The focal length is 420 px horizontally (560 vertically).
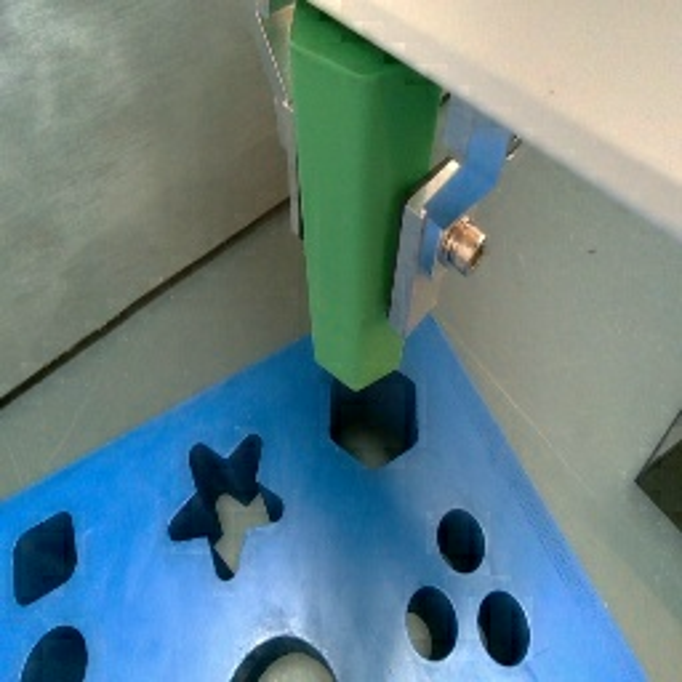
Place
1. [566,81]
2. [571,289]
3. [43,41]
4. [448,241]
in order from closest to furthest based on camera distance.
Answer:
[566,81], [448,241], [43,41], [571,289]

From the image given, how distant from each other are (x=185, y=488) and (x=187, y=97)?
7.66 inches

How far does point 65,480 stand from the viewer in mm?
175

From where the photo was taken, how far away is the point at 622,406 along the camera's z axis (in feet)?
0.801

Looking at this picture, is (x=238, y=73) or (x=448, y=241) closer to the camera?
(x=448, y=241)

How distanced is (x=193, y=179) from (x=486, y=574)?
24.3 centimetres

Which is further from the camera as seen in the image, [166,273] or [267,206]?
[267,206]

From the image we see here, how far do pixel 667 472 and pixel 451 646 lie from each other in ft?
0.455

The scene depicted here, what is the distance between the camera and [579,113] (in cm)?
6.4

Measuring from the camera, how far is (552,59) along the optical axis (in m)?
0.067

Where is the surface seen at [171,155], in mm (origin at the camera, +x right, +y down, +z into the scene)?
(-104, -91, 269)

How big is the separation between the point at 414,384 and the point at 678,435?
0.518ft

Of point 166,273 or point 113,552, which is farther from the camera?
point 166,273

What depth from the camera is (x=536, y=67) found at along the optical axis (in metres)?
0.068

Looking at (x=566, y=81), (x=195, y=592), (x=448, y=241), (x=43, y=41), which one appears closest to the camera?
(x=566, y=81)

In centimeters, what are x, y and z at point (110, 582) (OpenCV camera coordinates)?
(-8.5, 6.8, 15.8)

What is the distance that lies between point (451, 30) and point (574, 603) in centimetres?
15.6

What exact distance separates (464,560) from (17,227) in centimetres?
27.3

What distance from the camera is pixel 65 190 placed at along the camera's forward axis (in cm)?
24.5

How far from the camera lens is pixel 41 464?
0.753ft

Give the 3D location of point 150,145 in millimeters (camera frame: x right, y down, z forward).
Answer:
(-116, -95, 263)

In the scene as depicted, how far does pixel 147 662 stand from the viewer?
0.147 metres

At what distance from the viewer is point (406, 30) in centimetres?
7.8
